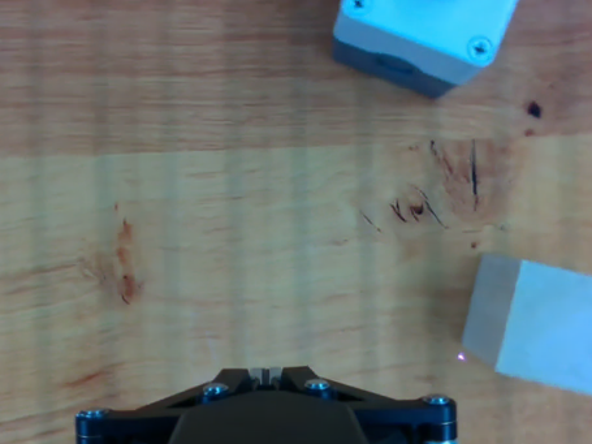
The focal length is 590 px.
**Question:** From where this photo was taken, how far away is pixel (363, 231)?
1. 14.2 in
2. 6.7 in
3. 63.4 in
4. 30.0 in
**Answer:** 1

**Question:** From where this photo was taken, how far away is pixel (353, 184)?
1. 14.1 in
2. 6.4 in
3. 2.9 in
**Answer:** 1

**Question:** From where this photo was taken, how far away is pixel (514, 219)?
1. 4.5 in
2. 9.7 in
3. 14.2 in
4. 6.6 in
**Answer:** 3

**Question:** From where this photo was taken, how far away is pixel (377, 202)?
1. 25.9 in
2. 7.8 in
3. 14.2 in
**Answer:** 3

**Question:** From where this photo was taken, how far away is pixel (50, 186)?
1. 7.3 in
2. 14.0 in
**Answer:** 2

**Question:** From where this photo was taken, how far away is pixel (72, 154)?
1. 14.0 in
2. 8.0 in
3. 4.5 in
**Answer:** 1

